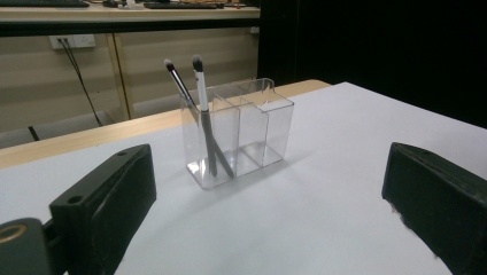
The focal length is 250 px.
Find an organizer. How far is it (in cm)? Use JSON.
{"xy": [239, 132], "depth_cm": 27.2}
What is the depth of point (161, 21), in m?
0.968
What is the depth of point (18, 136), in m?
1.450
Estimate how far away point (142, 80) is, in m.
1.404
